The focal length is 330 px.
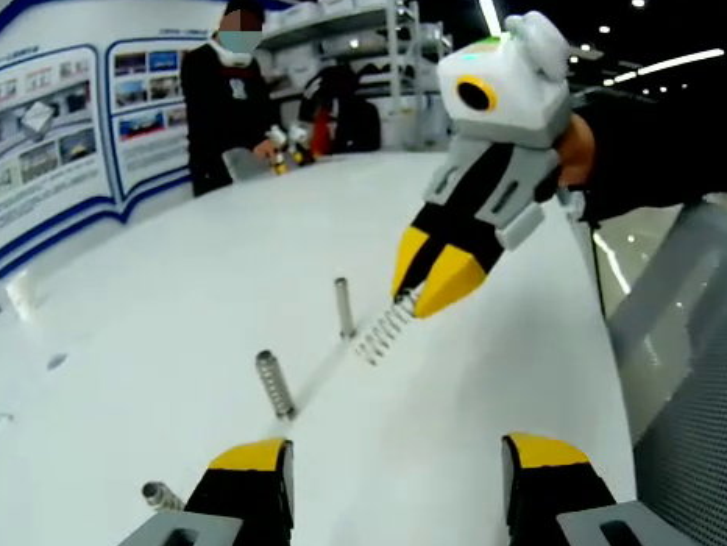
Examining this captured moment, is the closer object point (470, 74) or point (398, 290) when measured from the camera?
point (470, 74)

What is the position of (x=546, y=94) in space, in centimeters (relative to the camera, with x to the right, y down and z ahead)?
(10.2, -10.4, 14.8)

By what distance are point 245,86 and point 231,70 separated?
10.7 centimetres

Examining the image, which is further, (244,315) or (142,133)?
(142,133)

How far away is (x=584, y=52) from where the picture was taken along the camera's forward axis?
359.9cm

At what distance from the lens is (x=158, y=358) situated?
293 millimetres

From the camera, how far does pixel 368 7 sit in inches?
69.40

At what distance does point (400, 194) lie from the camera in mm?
781

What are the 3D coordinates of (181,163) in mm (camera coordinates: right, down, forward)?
(-1356, -817, 2094)

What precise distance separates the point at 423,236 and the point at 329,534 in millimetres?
188

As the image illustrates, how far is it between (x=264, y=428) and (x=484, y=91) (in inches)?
10.26

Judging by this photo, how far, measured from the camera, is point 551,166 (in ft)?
0.55

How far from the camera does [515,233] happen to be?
173mm

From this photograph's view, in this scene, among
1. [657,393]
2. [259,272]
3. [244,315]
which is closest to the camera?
[657,393]

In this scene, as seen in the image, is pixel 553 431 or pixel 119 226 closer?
pixel 553 431

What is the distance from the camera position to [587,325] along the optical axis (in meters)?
0.27

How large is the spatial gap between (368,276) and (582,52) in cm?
599.5

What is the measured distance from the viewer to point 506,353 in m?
0.26

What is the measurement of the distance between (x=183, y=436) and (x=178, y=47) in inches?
104.91

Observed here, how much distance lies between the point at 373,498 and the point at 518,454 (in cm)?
11.6

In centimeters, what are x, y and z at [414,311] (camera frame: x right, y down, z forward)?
(3.0, 2.3, 19.5)

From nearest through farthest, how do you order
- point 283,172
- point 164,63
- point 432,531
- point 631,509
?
point 631,509 → point 432,531 → point 283,172 → point 164,63

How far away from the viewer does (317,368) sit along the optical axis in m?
0.27
